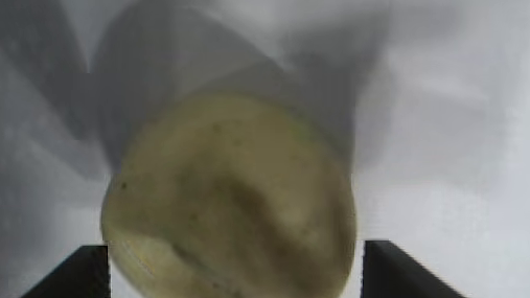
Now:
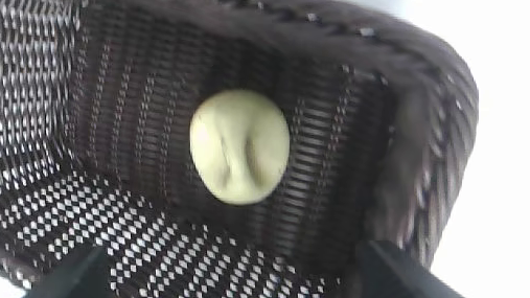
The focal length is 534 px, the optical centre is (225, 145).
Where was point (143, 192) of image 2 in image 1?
out of view
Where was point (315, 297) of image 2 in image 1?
out of view
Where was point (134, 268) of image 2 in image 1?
out of view
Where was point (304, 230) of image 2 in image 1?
out of view
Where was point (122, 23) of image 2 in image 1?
out of view
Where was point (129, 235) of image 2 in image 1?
out of view
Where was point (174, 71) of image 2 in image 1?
out of view
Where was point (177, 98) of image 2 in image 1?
out of view
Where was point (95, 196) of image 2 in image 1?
out of view
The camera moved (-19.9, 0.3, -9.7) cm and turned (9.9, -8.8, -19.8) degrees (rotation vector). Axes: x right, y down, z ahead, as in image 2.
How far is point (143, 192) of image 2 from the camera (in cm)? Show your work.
In image 1: out of view, so can't triangulate
Estimated depth ≈ 36.9 cm
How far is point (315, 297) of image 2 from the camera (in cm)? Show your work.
In image 1: out of view, so can't triangulate
Estimated depth ≈ 31.1 cm
